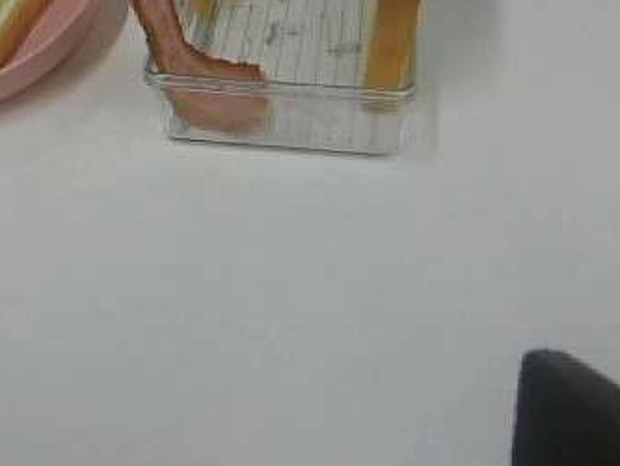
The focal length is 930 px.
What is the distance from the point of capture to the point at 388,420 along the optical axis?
39.1 centimetres

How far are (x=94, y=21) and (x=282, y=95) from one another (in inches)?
6.38

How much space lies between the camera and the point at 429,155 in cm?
48.2

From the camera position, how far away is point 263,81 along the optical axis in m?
0.447

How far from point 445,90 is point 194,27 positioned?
5.78 inches

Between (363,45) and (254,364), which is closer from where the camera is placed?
(254,364)

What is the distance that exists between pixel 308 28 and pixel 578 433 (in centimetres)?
45.8

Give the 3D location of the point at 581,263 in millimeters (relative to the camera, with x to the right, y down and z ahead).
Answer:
(122, 13, 443)

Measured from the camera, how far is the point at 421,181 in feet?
1.547

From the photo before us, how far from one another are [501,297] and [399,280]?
0.045 metres

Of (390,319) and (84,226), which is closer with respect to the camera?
(390,319)

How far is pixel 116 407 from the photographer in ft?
1.278

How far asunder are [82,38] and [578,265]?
0.943 feet

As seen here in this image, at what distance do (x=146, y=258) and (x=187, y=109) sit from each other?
0.265 ft

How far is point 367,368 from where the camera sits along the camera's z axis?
0.405m

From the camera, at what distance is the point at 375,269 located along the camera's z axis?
0.437 metres

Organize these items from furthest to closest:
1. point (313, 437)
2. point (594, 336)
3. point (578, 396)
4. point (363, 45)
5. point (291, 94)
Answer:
point (363, 45), point (291, 94), point (594, 336), point (313, 437), point (578, 396)

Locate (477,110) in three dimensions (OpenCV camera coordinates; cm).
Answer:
(8.8, -6.5, 50.2)

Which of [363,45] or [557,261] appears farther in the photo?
[363,45]

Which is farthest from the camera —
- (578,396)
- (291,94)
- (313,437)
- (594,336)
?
(291,94)

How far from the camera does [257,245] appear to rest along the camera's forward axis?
0.444m

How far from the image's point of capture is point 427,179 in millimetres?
472

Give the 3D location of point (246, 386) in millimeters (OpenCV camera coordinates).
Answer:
(-27, 65, 397)
